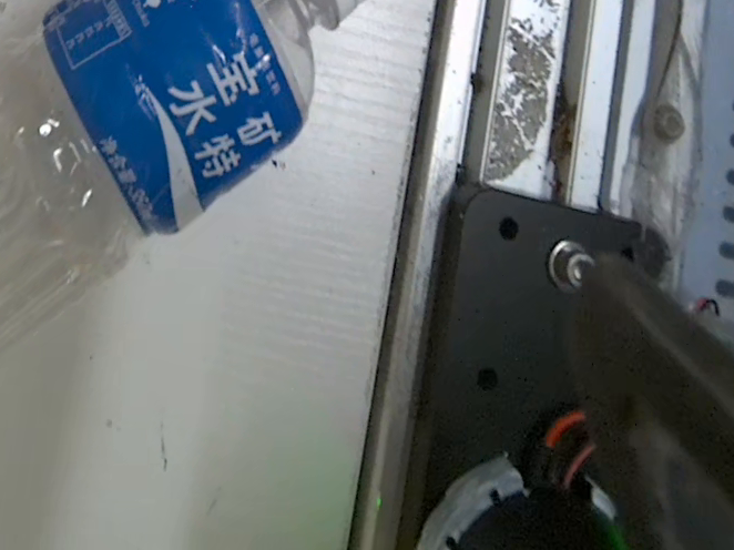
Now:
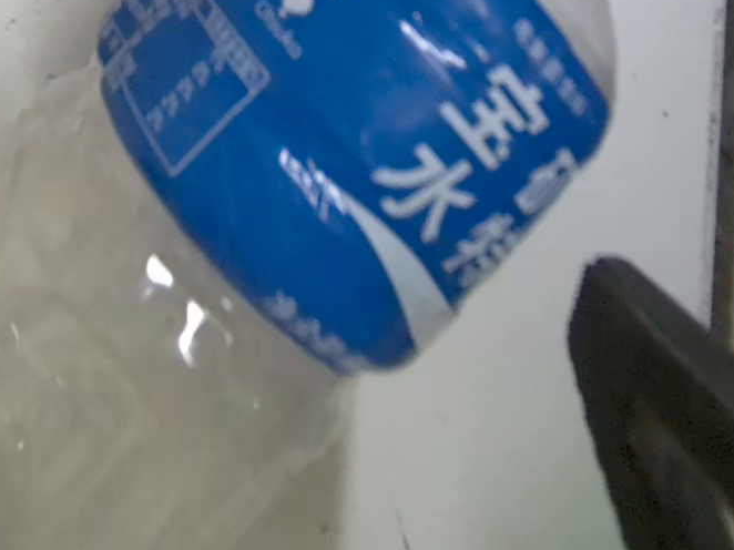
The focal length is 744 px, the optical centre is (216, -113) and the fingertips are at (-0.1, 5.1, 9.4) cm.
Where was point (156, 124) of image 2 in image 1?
[70, 46]
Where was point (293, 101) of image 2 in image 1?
[139, 46]
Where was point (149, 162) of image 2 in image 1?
[61, 61]
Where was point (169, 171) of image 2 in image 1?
[70, 66]
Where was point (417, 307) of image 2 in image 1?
[177, 173]
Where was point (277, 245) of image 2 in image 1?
[114, 114]
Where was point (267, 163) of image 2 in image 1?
[120, 73]
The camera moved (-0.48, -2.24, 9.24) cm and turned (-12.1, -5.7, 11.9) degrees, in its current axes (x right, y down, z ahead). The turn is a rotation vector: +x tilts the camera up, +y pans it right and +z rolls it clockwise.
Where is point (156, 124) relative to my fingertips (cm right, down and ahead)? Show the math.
In image 1: (70, 46)
Lens distortion: small
With the camera's turn undone = (70, 46) rotated by (12.1, 5.7, -11.9) degrees = (167, -95)
Shift in y = -95 - 124 = -219 px
Pixels from centre = -95 - (-113) = 18 px
Depth = (focal length * move down - pixels from centre * move ahead) / shift = (744 * (-2.24) - 18 * 9.24) / (-219) = (-1666.56 - 166.32) / (-219) = -1832.88 / (-219) = 8.4 cm
Right of the camera ≈ -0.7 cm
Down from the camera ≈ 2.5 cm
Offset = (right, down, depth) - fingertips = (-0.7, 2.5, 8.4) - (-0.1, 5.1, 9.4) = (-0.6, -2.6, -1.0) cm
Between the fingers? no
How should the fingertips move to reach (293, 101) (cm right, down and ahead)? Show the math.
In image 1: (139, 46)
Lens distortion: small
With the camera's turn undone = (139, 46) rotated by (12.1, 5.7, -11.9) degrees = (231, -108)
Shift in y = -108 - 101 = -209 px
Pixels from centre = -108 - (-113) = 5 px
Depth = (focal length * move down - pixels from centre * move ahead) / shift = (744 * (-2.24) - 5 * 9.24) / (-209) = (-1666.56 - 46.2) / (-209) = -1712.76 / (-209) = 8.2 cm
Right of the camera ≈ 0.9 cm
Down from the camera ≈ 2.2 cm
Offset = (right, down, depth) - fingertips = (0.9, 2.2, 8.2) - (-0.1, 5.1, 9.4) = (1.0, -2.9, -1.2) cm
Between the fingers? no
